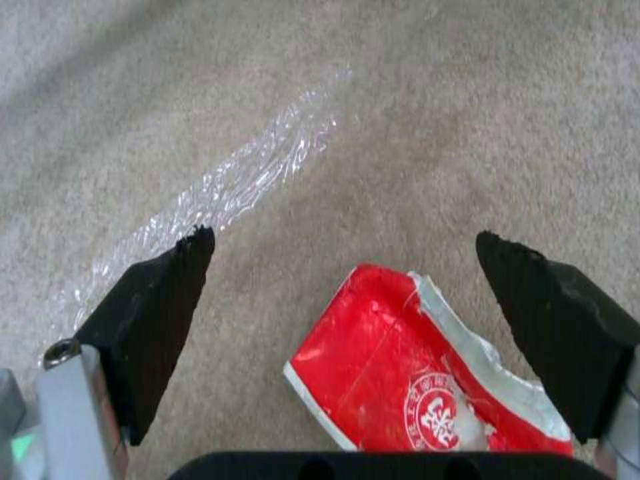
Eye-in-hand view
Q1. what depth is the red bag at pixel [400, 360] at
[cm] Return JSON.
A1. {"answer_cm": 18.3}

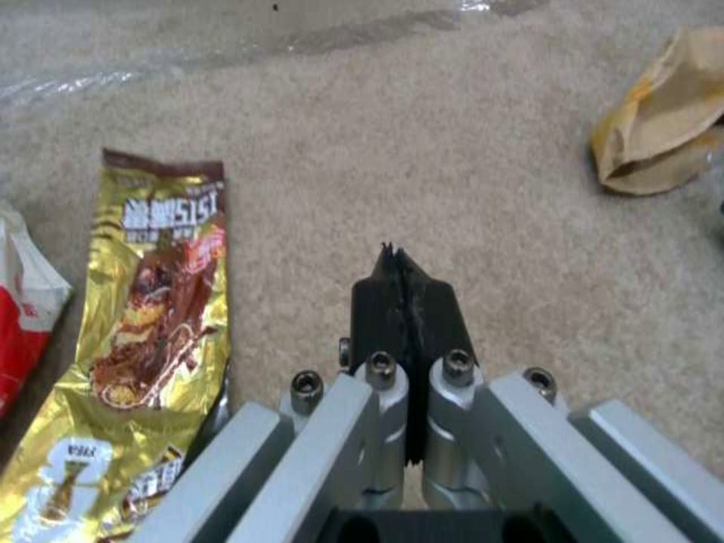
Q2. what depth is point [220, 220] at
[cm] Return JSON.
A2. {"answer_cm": 23.4}

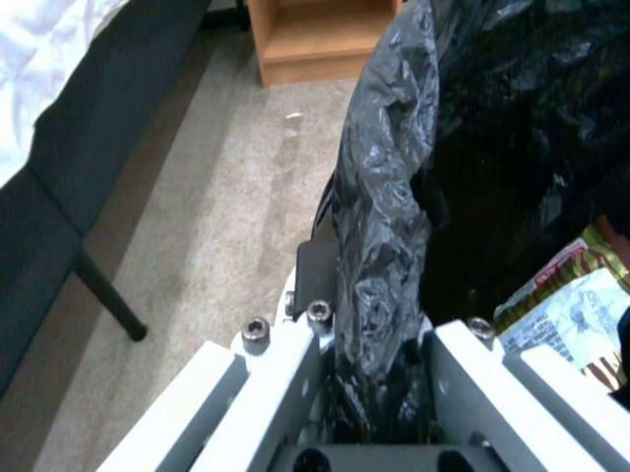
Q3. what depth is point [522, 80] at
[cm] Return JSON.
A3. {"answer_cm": 17.1}

